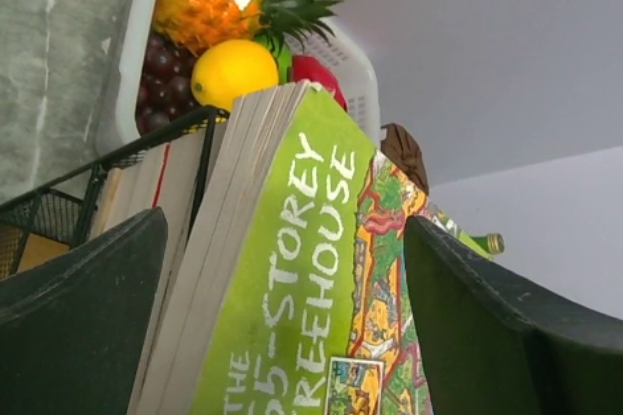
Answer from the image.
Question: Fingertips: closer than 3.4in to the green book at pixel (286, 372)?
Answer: Yes.

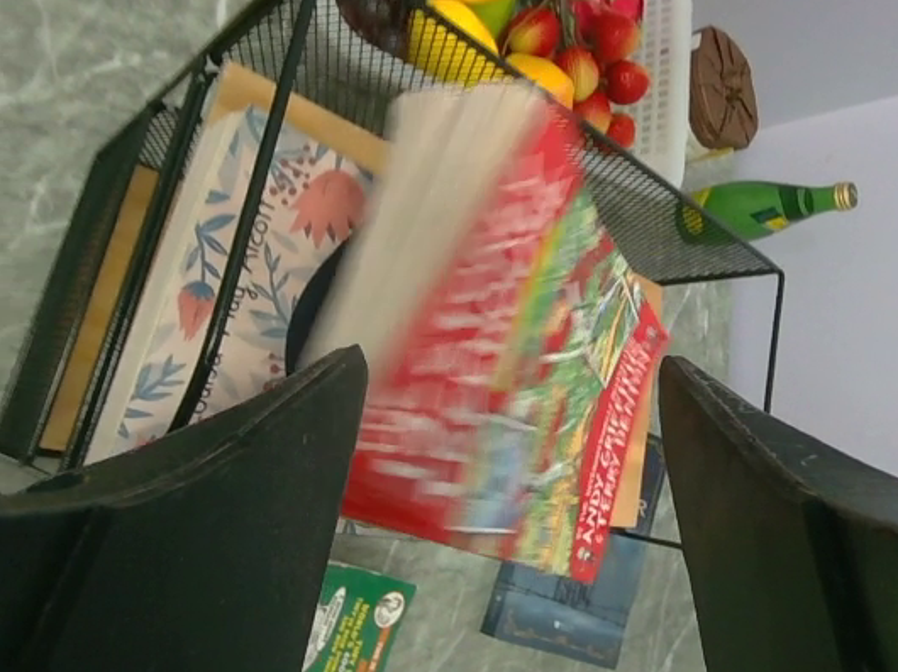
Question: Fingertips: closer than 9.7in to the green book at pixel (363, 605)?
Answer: No.

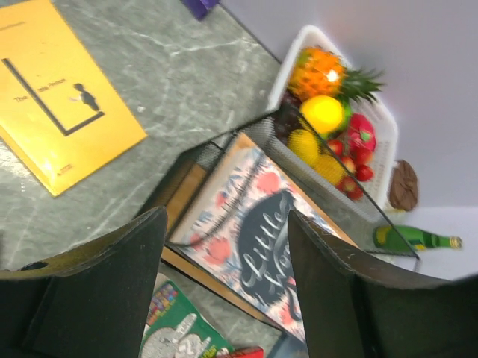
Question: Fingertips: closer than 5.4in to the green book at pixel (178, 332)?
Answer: No.

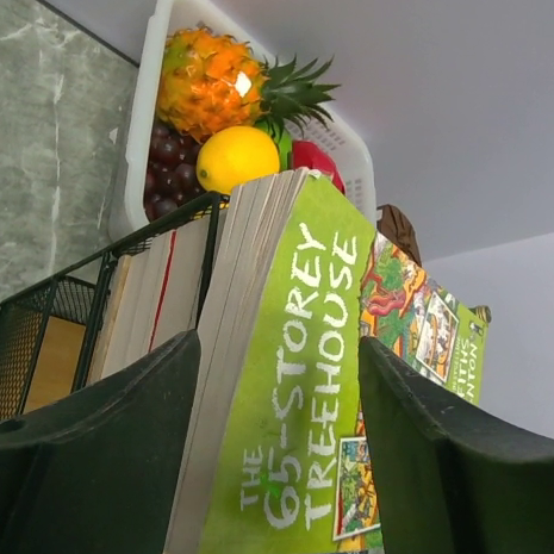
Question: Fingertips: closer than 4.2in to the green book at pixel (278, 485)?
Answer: Yes.

